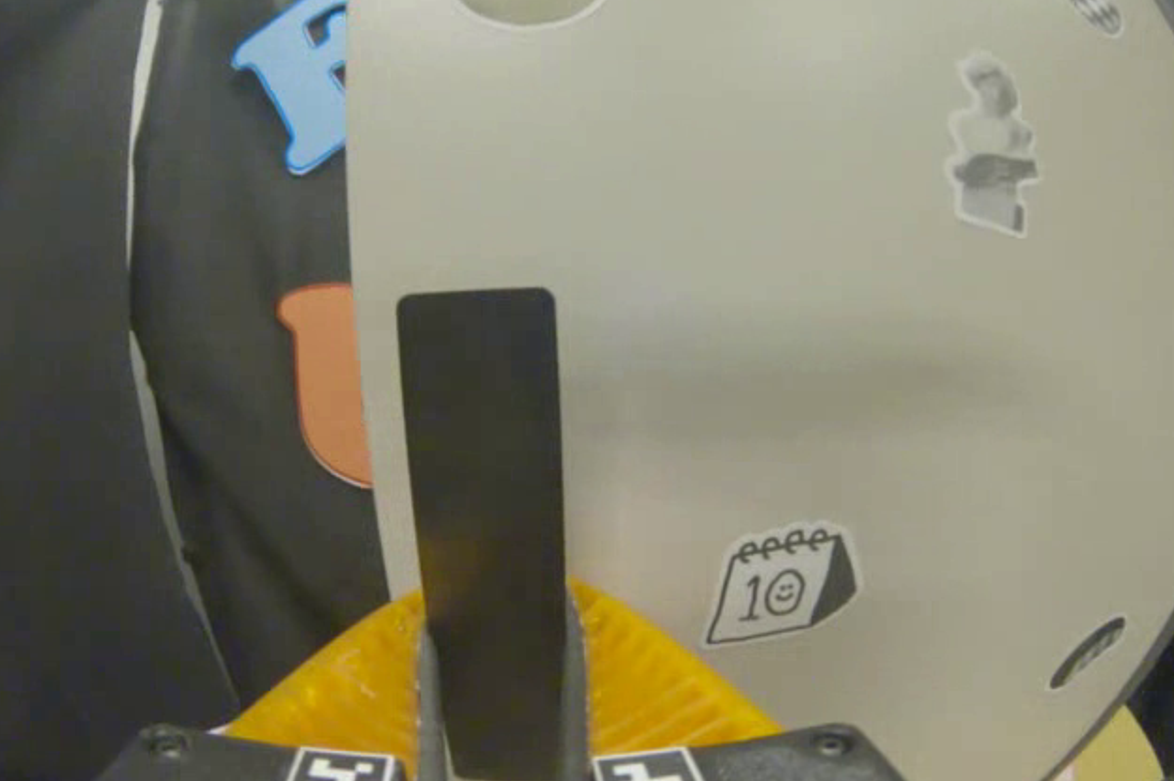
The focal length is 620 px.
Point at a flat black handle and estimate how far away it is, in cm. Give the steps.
Location: (481, 494)
Endpoints: (416, 541), (562, 534)
Apparent span = √((562 − 416)² + (541 − 534)²) = 146 px
Real span ≈ 3.1 cm
Depth = focal length × real span / apparent span = 620 × 3.1 / 146 = 13.2 cm
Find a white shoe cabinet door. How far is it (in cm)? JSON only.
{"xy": [782, 290], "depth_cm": 15.8}
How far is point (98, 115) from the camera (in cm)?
82.3
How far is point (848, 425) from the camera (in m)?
0.16
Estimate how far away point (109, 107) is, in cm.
84.0
